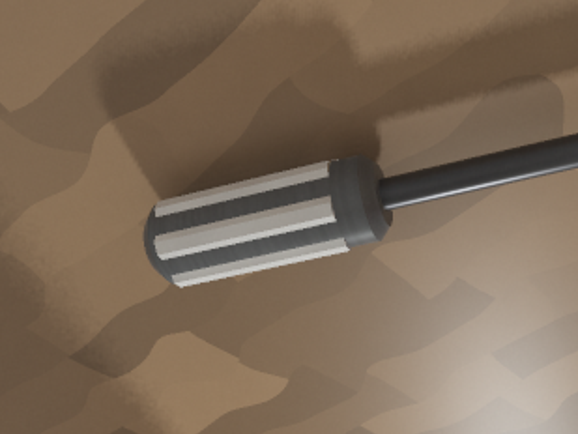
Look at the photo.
1. Check: the spot at pixel (163, 390) nearer than 50 cm to camera? Reply YES or NO.
YES.
2. The spot at pixel (17, 275): how much farther than the screwdriver at pixel (341, 204) (cm)?
The spot at pixel (17, 275) is farther by 5.7 cm.
3. From the camera's point of view, which is nearer: the spot at pixel (373, 262) or the spot at pixel (204, 96)?
The spot at pixel (204, 96) sits closer.
4. camera to the spot at pixel (28, 302) distance pls
In cm, please.
24.5 cm from the camera.
5. Compute the depth of the spot at pixel (247, 126) in camera coordinates. In cm, please.
Looks like 19.2 cm.
